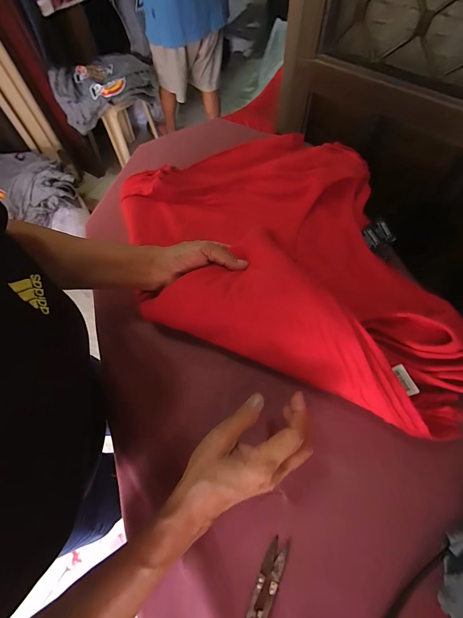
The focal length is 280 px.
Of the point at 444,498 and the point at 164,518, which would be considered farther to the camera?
the point at 444,498

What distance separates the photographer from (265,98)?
985mm

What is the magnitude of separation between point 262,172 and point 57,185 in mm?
1175

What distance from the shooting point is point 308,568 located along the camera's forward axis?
0.28 meters

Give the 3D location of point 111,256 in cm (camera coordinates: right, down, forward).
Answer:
(-15.1, -6.6, 34.9)

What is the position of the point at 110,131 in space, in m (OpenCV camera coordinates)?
(-0.623, -0.912, 1.434)

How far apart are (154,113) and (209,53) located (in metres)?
0.51

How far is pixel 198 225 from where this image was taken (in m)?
0.46

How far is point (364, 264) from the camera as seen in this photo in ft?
1.16

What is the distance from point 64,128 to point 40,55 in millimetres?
317

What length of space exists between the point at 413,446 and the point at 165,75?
1.75m

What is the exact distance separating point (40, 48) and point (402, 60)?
4.777 ft

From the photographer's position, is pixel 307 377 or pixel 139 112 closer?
pixel 307 377

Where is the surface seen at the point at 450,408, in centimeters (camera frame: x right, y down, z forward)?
(22.2, 10.1, 28.2)

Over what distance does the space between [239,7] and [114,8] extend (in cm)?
119.6

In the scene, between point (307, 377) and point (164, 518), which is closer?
point (164, 518)

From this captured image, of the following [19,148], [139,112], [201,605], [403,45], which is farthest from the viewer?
[139,112]

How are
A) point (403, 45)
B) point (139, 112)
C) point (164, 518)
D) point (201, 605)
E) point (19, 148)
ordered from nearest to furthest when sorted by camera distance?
1. point (164, 518)
2. point (201, 605)
3. point (403, 45)
4. point (19, 148)
5. point (139, 112)

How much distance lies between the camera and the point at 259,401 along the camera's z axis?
28.1 cm

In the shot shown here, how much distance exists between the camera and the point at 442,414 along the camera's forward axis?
280 millimetres

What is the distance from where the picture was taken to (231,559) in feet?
0.95

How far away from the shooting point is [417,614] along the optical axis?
0.835ft

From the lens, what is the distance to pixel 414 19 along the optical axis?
0.37m
